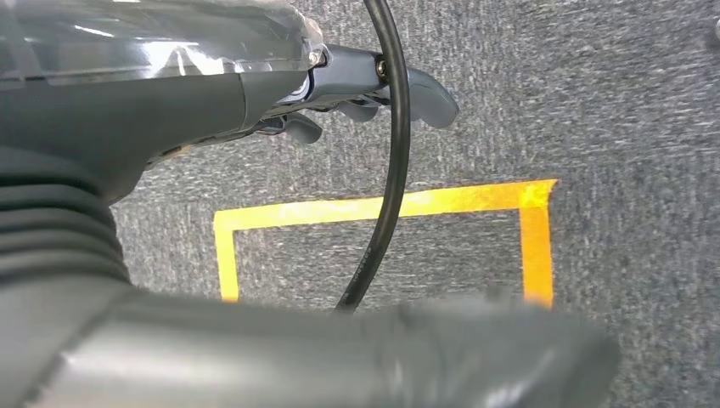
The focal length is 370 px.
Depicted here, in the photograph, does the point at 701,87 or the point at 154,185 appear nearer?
the point at 701,87

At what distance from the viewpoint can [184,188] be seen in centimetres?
85.5

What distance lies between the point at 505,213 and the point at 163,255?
2.556ft

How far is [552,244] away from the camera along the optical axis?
0.639 m

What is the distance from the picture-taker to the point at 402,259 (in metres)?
0.718

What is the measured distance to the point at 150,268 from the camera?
0.893 meters

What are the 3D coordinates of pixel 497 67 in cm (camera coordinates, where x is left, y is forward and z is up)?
(-24.3, 65.2, 25.0)

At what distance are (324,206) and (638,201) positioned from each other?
0.558m

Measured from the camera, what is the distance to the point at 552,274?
64.1cm

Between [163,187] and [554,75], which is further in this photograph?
[163,187]

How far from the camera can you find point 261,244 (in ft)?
2.640

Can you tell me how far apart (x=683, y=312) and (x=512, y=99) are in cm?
44.6

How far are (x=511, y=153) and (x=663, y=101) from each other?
241 mm

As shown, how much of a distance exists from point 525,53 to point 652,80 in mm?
201

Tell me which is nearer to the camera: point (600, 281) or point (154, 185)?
point (600, 281)

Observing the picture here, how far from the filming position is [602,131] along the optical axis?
1.997 ft

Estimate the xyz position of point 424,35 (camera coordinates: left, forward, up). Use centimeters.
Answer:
(-11.7, 68.6, 32.4)

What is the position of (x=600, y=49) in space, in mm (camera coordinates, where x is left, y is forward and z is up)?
(-400, 605, 264)

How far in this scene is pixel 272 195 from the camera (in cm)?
79.2

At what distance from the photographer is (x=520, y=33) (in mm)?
639

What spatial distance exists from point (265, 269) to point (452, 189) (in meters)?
0.434
